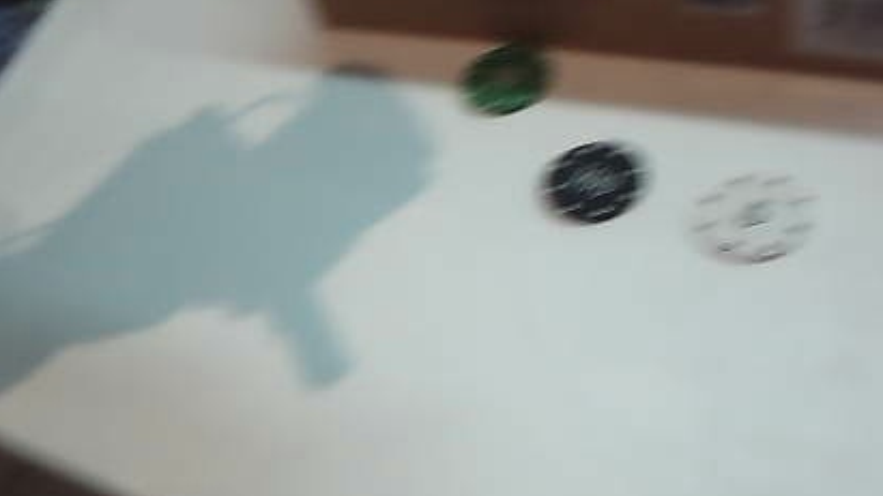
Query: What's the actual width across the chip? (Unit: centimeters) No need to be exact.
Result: 4
